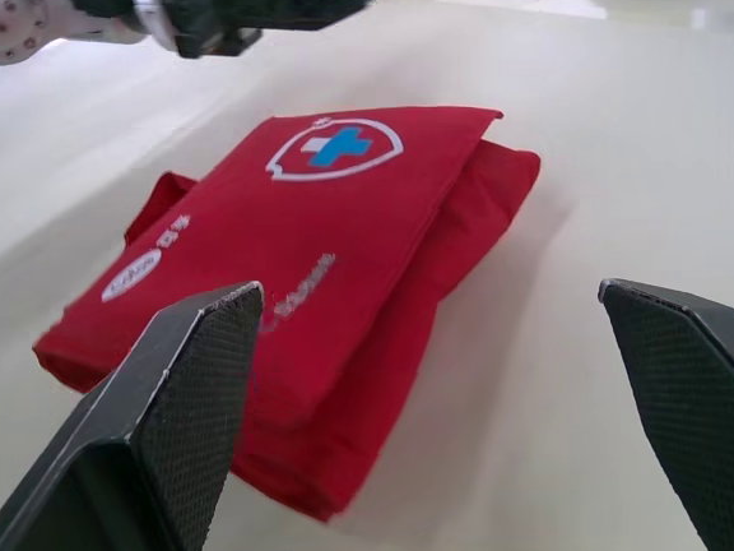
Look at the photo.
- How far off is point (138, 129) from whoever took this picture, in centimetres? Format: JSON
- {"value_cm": 40.0}
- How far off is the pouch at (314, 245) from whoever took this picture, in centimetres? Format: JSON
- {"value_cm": 19.7}
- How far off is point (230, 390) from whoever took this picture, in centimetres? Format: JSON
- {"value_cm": 8.2}
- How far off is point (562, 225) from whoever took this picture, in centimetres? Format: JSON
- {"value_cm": 23.9}
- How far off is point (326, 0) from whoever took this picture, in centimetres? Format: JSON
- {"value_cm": 26.2}
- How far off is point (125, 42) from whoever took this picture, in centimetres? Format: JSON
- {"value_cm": 30.8}
